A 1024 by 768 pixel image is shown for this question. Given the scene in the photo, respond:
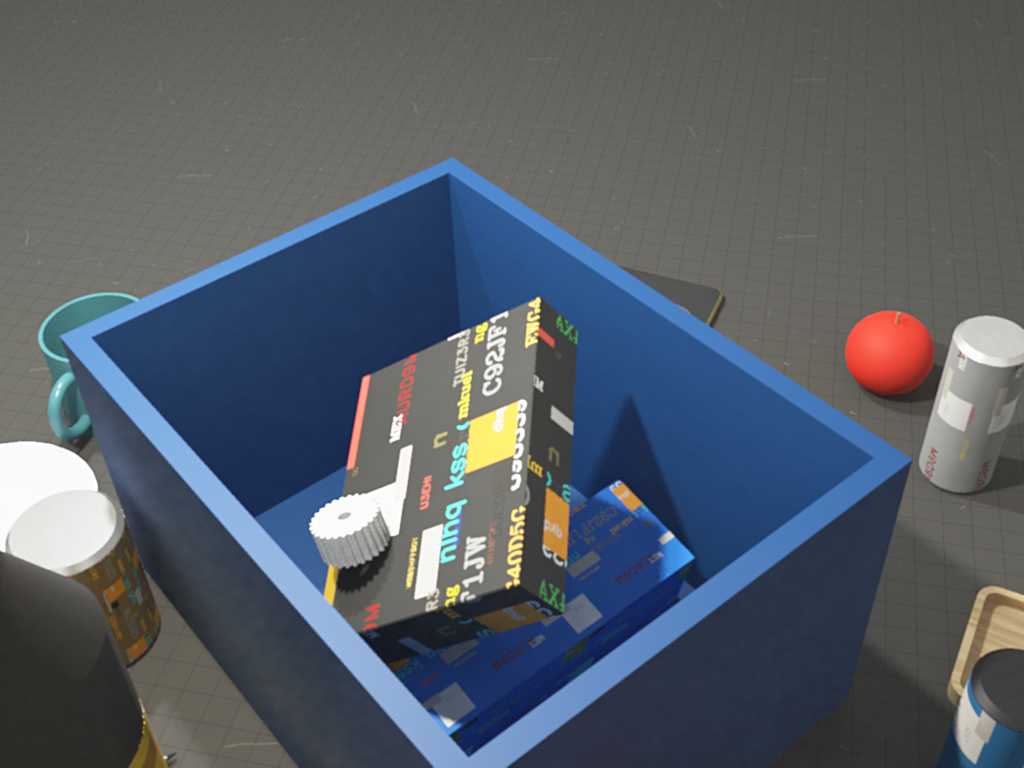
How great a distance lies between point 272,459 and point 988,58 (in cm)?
98.8

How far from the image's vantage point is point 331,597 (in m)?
0.711

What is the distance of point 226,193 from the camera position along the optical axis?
49.43 inches

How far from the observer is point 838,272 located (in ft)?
3.699

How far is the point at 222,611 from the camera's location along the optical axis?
0.734 metres

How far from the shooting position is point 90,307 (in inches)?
39.66

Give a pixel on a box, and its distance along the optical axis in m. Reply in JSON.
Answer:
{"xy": [464, 486], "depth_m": 0.686}

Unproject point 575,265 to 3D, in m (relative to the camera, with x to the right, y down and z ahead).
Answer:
(0.041, -0.076, 0.793)

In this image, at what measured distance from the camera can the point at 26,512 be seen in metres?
0.788

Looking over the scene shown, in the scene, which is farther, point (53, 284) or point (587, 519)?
point (53, 284)

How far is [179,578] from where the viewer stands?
2.617ft

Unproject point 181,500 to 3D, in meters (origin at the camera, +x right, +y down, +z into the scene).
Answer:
(-0.184, 0.065, 0.683)

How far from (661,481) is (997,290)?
45.5 centimetres

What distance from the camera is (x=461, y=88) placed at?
55.18 inches

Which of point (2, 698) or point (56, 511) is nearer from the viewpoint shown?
point (2, 698)

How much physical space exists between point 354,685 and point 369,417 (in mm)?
246

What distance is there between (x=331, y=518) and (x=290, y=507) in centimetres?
24.2

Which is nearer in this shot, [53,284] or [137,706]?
[137,706]
